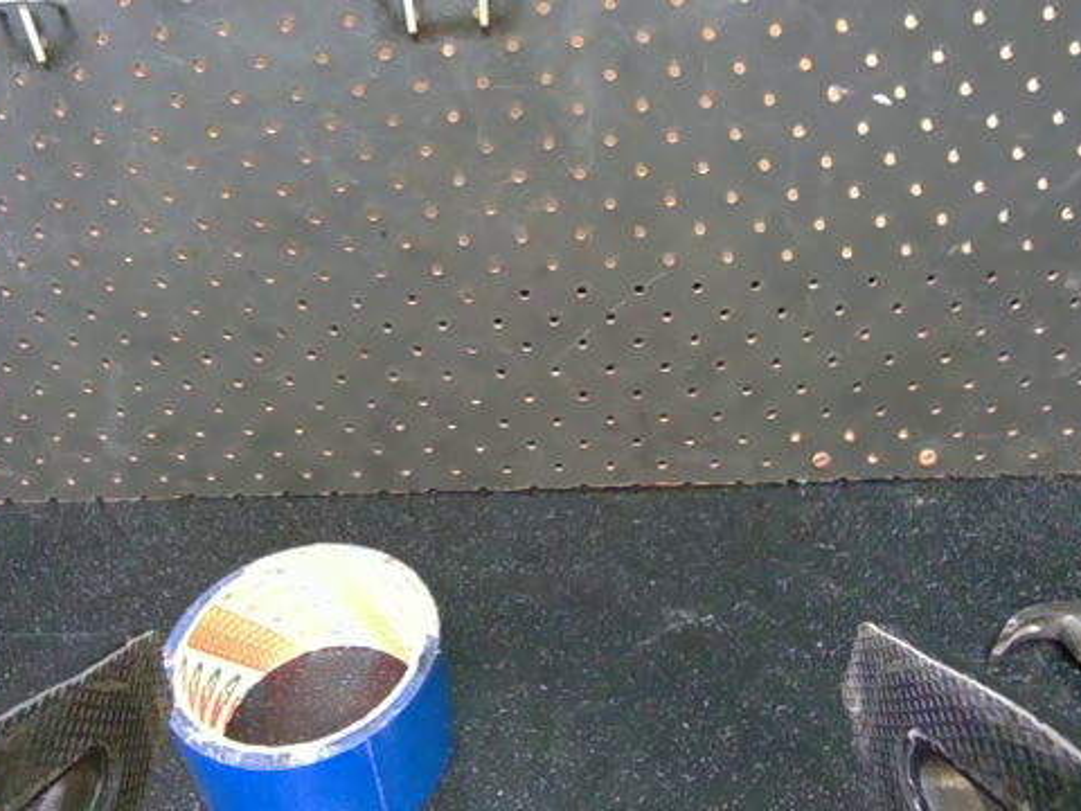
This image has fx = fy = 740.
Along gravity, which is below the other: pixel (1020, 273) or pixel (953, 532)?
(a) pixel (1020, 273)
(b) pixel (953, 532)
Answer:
b
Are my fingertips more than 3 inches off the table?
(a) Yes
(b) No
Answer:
a
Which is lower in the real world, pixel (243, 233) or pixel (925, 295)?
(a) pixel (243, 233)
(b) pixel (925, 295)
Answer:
b
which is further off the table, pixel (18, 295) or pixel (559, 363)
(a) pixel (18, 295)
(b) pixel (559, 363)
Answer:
a
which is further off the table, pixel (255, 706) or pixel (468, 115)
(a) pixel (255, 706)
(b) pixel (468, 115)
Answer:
b
